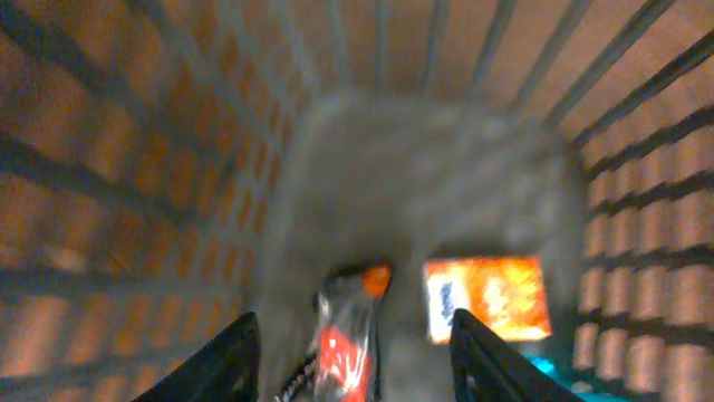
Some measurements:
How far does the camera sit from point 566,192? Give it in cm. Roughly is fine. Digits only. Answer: 27
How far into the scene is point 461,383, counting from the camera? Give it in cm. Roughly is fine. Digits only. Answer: 9
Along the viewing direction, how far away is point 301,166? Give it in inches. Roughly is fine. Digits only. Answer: 12
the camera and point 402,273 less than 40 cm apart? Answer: Yes.
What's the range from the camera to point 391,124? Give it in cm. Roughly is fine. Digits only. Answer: 30
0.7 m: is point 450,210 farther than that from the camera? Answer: No.
